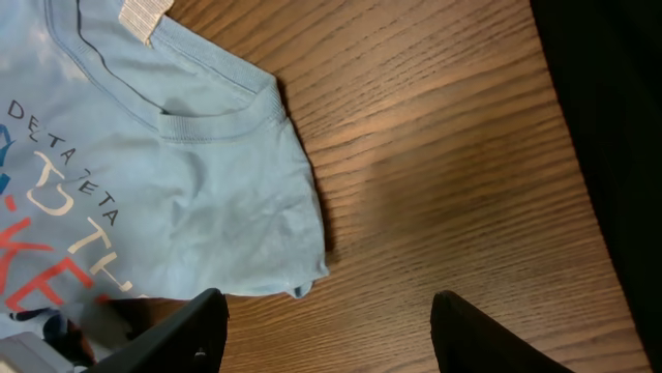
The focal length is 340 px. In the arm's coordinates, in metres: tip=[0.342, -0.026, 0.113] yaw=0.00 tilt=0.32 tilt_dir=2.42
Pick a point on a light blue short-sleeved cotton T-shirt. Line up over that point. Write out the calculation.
Light blue short-sleeved cotton T-shirt: pixel (159, 206)
Where the gripper would land: (376, 199)
Gap right in the picture ≈ -0.165 m
Gap up in the picture ≈ -0.017 m
Picture right, in the arm's axes = (cos(yaw), sin(yaw)) = (cos(0.00), sin(0.00)) = (1.000, 0.000)
Picture up, in the arm's axes = (-sin(yaw), cos(yaw)) = (0.000, 1.000)
Move = gap right * picture right + gap up * picture up = -0.165 * (1.000, 0.000) + (-0.017) * (0.000, 1.000) = (-0.165, -0.017) m
Target = tip + move = (0.342, -0.026) + (-0.165, -0.017) = (0.177, -0.043) m
Length of the move = sqrt((-0.165)^2 + (-0.017)^2) = 0.166 m
Lined up already (within 0.02 m)? 0.166 >= 0.02, so no
